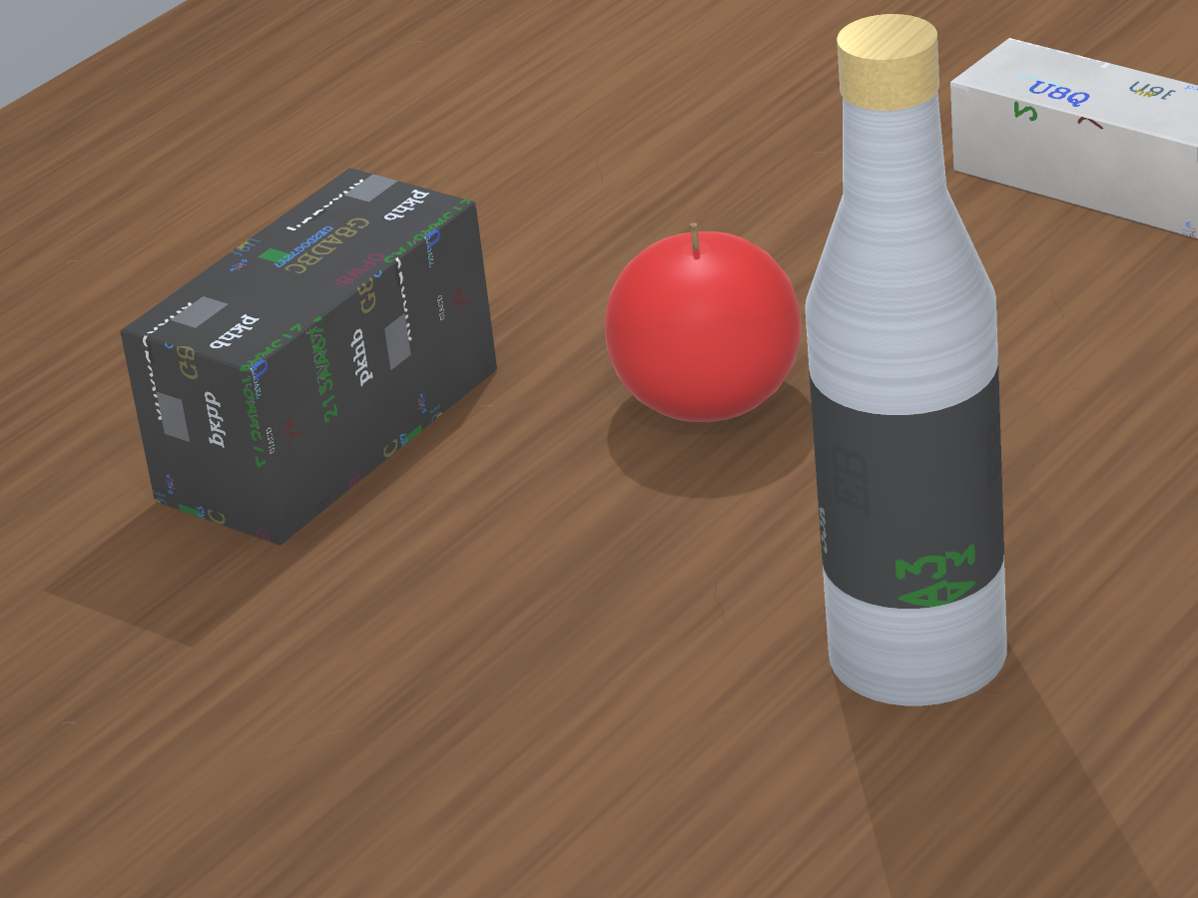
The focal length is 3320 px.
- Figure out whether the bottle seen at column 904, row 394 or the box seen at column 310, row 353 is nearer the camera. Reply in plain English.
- The bottle, by the look of it.
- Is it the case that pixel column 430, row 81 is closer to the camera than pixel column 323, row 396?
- no
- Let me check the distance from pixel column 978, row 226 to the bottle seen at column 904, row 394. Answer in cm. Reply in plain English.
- Roughly 34 cm.
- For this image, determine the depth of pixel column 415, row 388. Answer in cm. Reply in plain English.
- 125 cm, roughly.
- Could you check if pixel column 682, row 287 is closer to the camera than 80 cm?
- no
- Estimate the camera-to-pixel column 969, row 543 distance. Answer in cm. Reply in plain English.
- Approximately 107 cm.
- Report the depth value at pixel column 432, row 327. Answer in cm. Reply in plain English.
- Roughly 125 cm.
